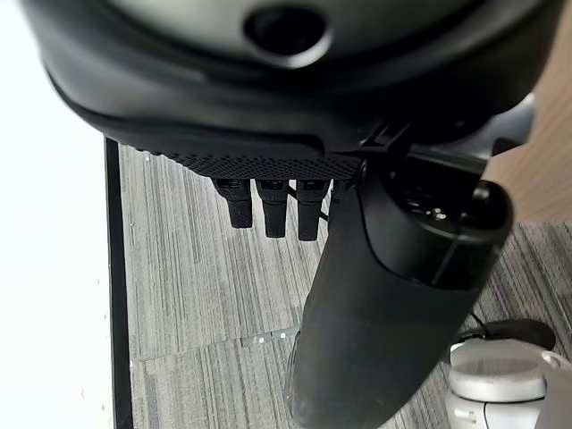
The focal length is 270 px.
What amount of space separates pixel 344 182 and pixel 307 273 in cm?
57.0

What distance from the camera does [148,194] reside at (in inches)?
33.02

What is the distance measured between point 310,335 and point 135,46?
0.081 m

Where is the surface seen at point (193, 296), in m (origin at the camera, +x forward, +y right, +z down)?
(0.708, -0.275, 0.186)

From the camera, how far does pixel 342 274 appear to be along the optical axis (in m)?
0.068

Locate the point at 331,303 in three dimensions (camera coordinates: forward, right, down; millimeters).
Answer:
(73, 9, 21)

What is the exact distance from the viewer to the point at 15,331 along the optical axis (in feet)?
1.782

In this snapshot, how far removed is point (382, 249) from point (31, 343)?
2.638 ft

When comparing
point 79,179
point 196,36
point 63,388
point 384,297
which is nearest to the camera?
point 196,36

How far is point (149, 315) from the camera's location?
731 millimetres

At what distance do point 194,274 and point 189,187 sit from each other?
0.855 feet

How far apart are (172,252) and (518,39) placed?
2.708 feet

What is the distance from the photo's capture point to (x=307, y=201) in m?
0.131

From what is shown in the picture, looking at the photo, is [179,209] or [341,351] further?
[179,209]

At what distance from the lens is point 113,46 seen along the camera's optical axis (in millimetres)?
42

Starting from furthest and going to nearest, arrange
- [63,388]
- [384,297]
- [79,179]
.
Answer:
[79,179] → [63,388] → [384,297]

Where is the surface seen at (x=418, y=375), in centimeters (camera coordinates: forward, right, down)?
(7.4, 3.3, 4.1)

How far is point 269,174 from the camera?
3.21 inches

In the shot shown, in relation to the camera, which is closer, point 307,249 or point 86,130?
point 307,249

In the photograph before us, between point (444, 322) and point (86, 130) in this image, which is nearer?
point (444, 322)

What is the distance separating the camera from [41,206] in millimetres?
665

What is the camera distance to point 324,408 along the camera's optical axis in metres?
0.092

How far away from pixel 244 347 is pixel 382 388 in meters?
0.624
